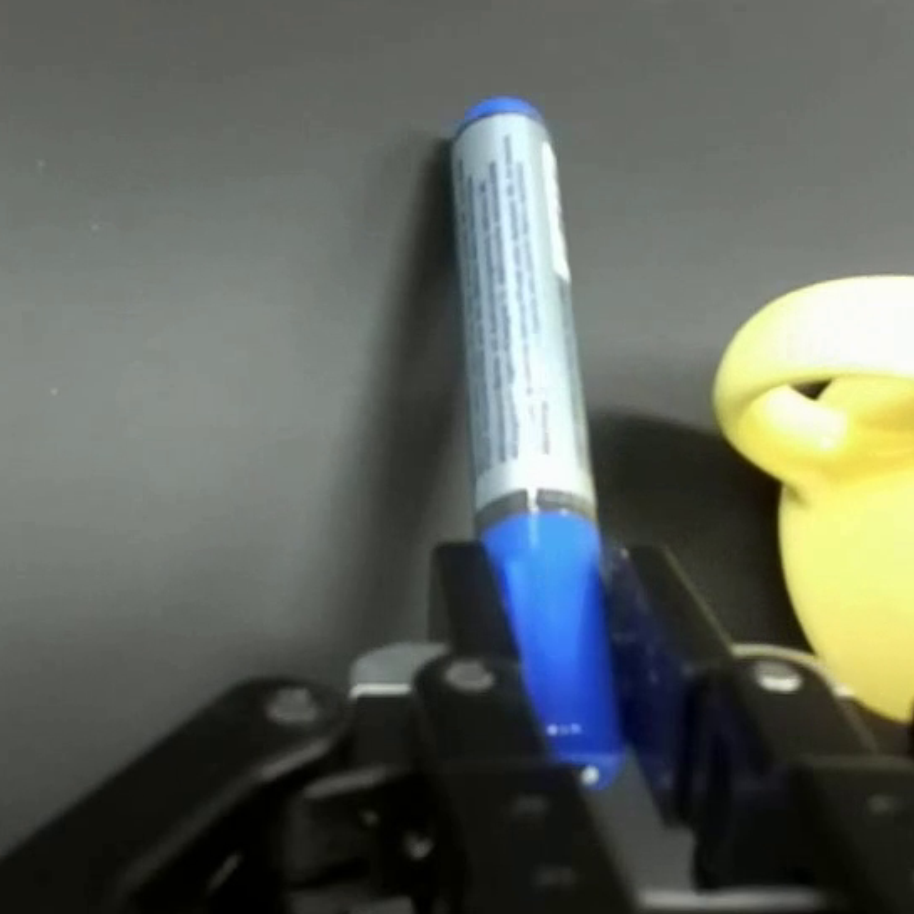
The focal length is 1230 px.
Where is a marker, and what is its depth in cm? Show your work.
Location: (535, 495)
Edge pixels: (470, 450), (587, 437)
Size in the image = √((587 − 470)² + (450 − 437)²) = 118 px
Real size ≈ 1.8 cm
Depth = focal length × real size ÷ size in the image = 1230 × 1.8 ÷ 118 = 18.8 cm
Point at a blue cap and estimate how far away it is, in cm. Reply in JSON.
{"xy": [505, 106], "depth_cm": 22.4}
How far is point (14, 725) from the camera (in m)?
0.201
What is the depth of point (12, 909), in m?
0.093
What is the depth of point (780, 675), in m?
0.129
